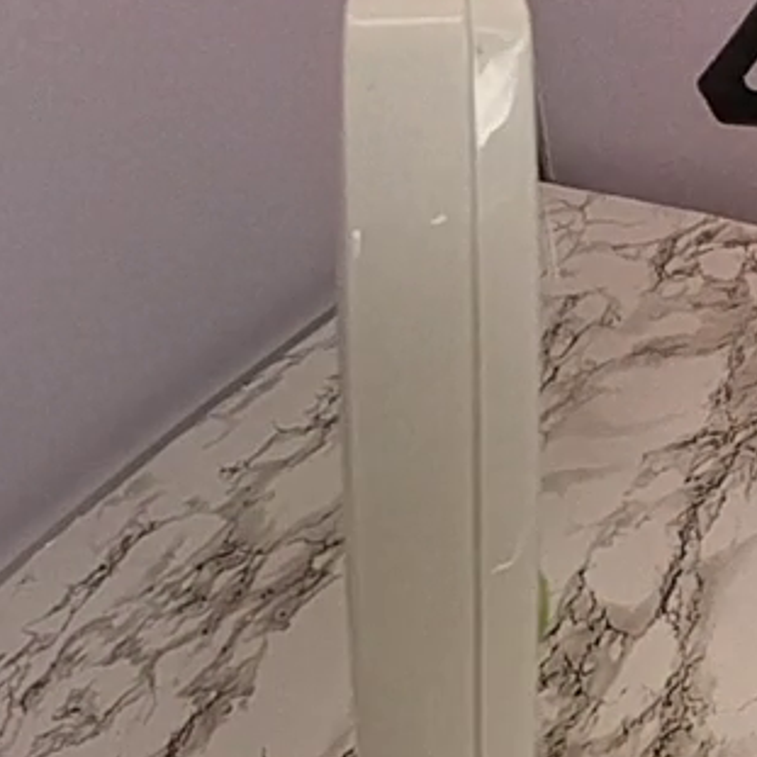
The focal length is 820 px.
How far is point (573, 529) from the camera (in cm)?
46.7
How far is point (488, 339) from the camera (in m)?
0.06
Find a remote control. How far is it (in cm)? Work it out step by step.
Position in the image: (439, 497)
Edge pixels: (344, 522), (536, 518)
Apparent size = sqrt((536 - 344)^2 + (522 - 518)^2) = 192 px
Physical size: about 1.5 cm
Distance = focal length * physical size / apparent size = 820 * 1.5 / 192 = 6.4 cm
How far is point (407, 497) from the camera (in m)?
0.06
